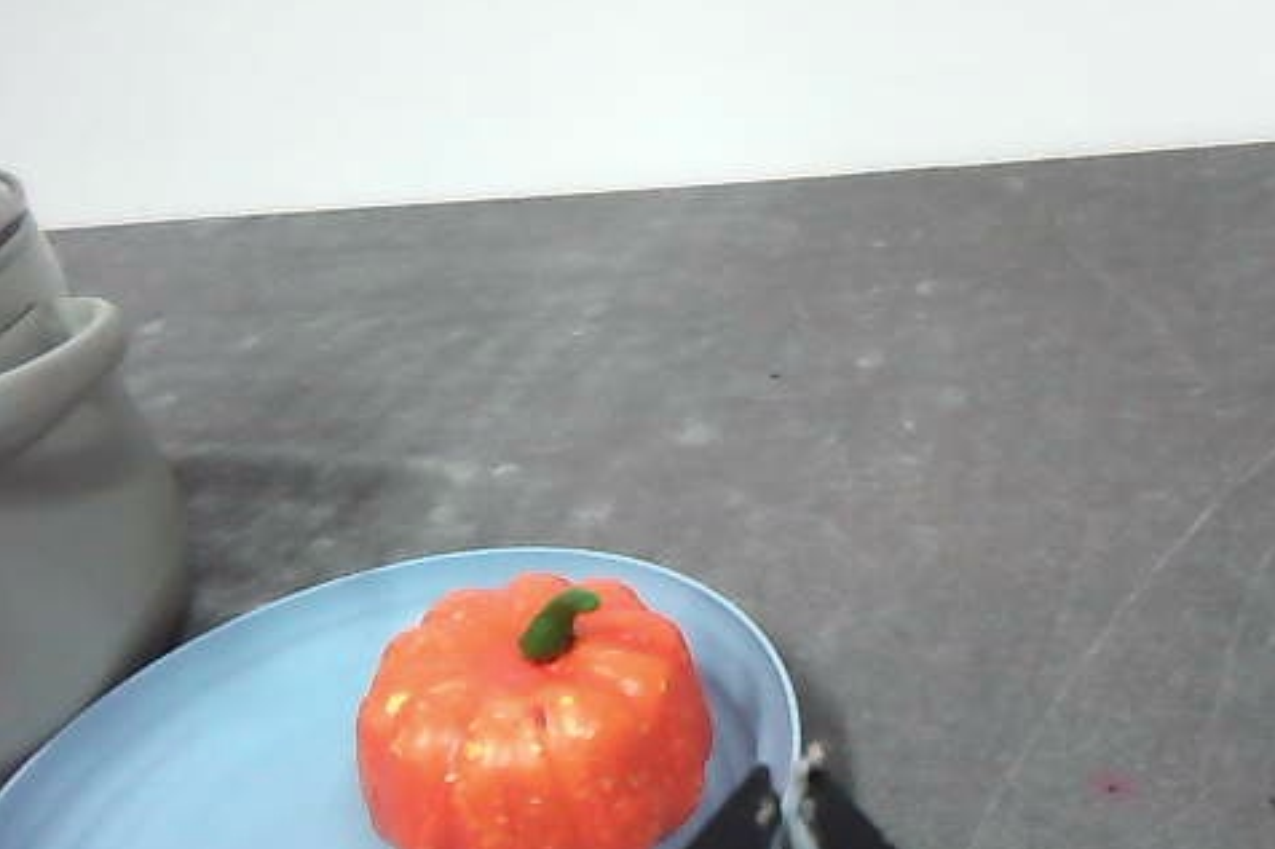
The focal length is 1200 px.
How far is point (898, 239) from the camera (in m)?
0.643
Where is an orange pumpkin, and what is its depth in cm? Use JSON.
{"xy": [537, 721], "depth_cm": 25.9}
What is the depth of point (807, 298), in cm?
59.3
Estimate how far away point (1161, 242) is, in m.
0.592
